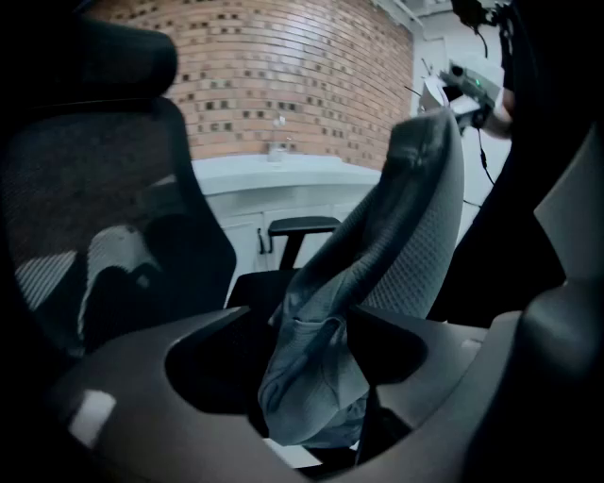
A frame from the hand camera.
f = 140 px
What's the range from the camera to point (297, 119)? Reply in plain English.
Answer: I'd estimate 68.0 centimeters.
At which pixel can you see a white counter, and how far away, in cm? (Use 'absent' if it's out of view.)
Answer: (275, 174), 54.2 centimeters
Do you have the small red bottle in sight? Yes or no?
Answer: no
